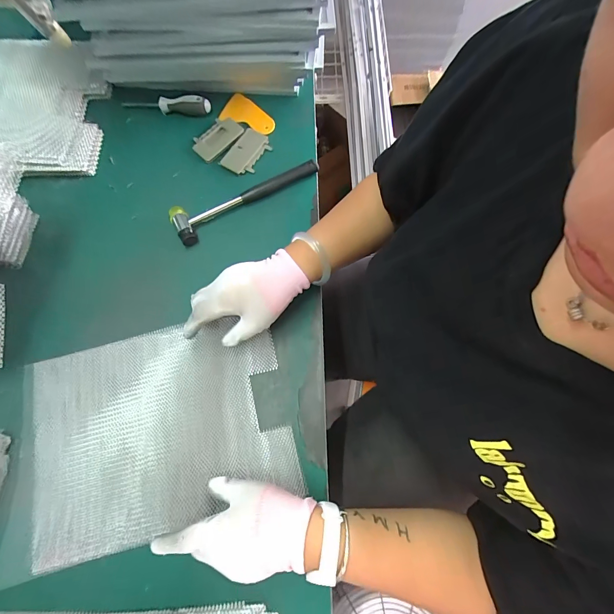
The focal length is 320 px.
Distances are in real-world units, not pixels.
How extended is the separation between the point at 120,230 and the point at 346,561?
0.540 m

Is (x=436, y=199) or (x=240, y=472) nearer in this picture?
(x=436, y=199)

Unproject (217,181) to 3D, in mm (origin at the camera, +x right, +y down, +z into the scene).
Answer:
(-146, -206, 528)

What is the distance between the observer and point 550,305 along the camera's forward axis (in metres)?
0.216

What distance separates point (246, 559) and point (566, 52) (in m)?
0.462

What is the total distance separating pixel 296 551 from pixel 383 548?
0.275 ft

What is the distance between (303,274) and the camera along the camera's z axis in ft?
1.318

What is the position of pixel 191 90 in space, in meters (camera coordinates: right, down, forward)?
(-0.206, -0.386, 0.576)

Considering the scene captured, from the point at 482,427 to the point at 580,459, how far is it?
0.199 feet

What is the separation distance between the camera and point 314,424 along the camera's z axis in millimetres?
416

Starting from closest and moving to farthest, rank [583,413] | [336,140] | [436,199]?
[583,413] → [436,199] → [336,140]

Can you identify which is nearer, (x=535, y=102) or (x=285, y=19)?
(x=535, y=102)

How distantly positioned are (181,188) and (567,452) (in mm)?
569

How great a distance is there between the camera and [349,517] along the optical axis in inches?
12.85

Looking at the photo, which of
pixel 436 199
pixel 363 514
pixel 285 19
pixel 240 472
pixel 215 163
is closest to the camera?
pixel 436 199

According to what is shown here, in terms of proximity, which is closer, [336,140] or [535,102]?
[535,102]

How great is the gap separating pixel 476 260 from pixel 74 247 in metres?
0.578

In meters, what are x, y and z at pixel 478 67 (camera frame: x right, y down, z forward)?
(0.122, -0.170, 0.229)

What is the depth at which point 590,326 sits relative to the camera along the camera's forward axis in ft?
0.647

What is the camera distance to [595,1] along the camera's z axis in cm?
17.5

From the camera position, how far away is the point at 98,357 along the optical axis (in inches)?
17.50

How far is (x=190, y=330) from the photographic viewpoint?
40.7 cm

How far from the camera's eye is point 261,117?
0.563 meters
